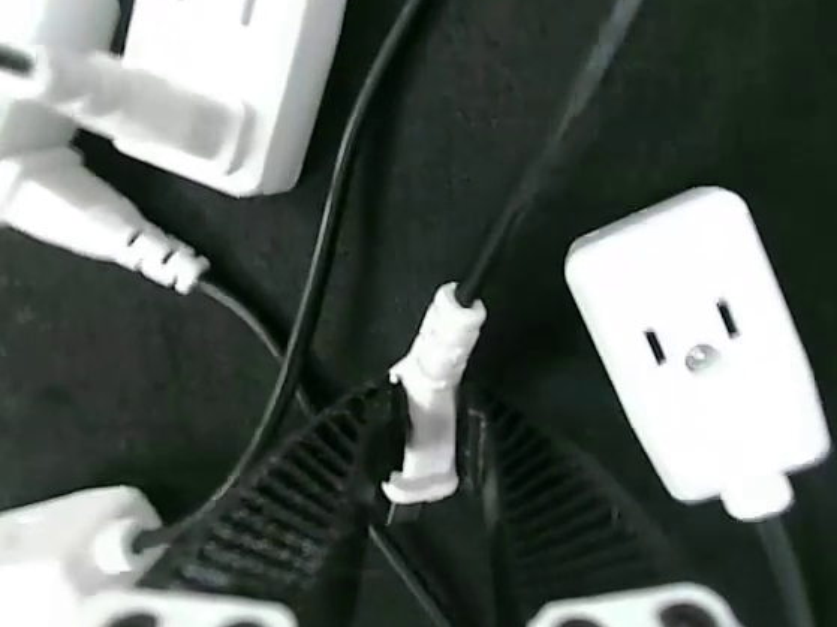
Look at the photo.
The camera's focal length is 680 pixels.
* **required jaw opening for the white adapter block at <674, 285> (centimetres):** 3.0
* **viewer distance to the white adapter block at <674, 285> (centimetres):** 10.7
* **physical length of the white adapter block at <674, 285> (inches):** 2.2
